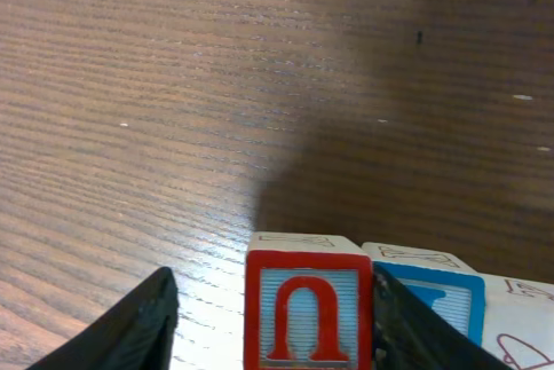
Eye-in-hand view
If the blue-faced block near 438,290 and the white-faced block near 553,330 traded places in a tray, with the white-faced block near 553,330 moving to where the blue-faced block near 438,290 is, which way in the image would the white-faced block near 553,330 move, right or left?
left

In a mirror-image copy of this picture, where would the blue-faced block near 438,290 be relative to the white-faced block near 553,330: left or right?
right

